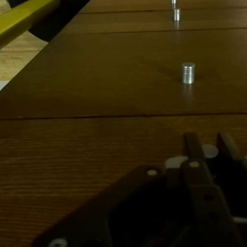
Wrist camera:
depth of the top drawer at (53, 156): 193mm
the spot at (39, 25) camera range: 1135mm
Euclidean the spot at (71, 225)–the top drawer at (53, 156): 105mm
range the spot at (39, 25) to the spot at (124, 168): 1083mm
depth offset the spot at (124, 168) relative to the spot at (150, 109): -56mm
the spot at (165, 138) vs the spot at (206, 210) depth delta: 109mm
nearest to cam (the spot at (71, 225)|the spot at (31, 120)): the spot at (71, 225)
